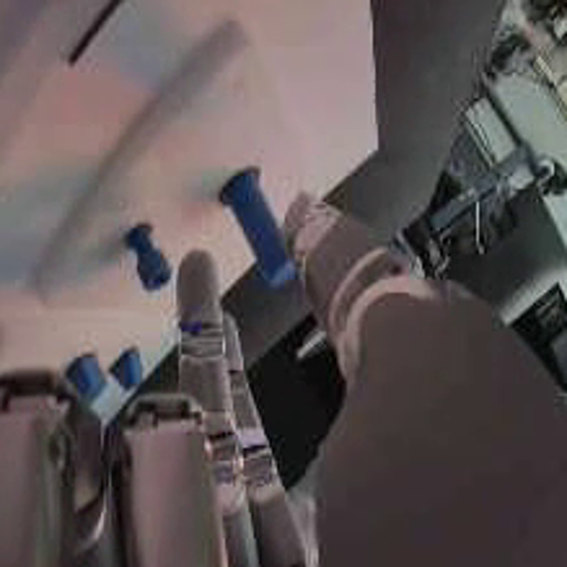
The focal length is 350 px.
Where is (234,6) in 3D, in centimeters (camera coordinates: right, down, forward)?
(-1.6, -6.9, 9.8)

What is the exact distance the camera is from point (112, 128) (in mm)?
100

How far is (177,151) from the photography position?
12.5cm

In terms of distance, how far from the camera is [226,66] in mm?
114

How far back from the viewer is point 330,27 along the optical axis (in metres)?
0.129

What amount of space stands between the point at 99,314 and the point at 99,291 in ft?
0.062

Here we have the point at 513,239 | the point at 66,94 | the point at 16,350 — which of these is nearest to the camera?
the point at 66,94

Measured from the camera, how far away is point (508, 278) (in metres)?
1.241

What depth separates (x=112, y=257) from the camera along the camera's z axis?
5.58 inches

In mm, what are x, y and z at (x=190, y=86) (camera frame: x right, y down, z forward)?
(-31, -52, 109)

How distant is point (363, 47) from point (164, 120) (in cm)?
9.7

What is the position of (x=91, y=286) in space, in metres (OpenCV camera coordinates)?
(-0.085, -0.002, 0.145)

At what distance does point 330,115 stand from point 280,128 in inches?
1.36

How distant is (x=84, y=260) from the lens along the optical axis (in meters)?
0.131

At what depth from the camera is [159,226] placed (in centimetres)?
14.8

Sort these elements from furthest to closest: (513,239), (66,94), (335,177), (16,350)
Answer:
(513,239), (335,177), (16,350), (66,94)

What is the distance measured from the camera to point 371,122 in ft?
0.714

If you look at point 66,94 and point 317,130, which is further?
point 317,130

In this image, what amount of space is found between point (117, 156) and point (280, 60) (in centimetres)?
6.5

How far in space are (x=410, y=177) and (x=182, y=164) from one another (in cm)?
31.0

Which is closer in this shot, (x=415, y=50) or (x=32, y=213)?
(x=32, y=213)

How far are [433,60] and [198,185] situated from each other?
0.525 ft

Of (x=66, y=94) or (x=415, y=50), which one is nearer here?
(x=66, y=94)
